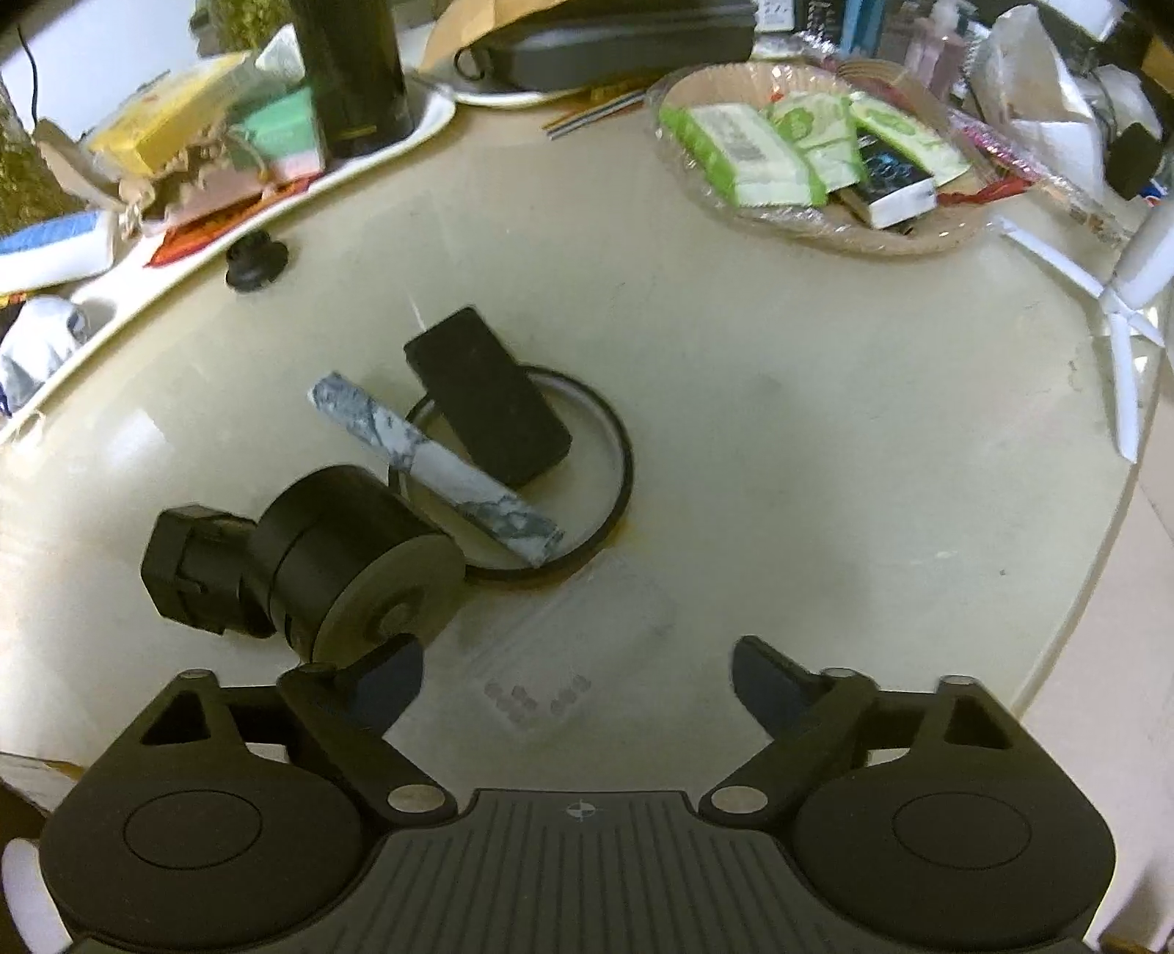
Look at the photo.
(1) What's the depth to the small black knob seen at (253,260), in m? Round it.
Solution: Around 0.24 metres.
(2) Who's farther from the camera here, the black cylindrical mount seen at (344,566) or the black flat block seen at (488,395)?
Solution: Farther: the black flat block
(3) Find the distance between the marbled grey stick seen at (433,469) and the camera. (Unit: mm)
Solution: Looks like 181 millimetres.
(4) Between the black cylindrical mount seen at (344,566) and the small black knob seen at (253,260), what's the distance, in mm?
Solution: approx 228 millimetres
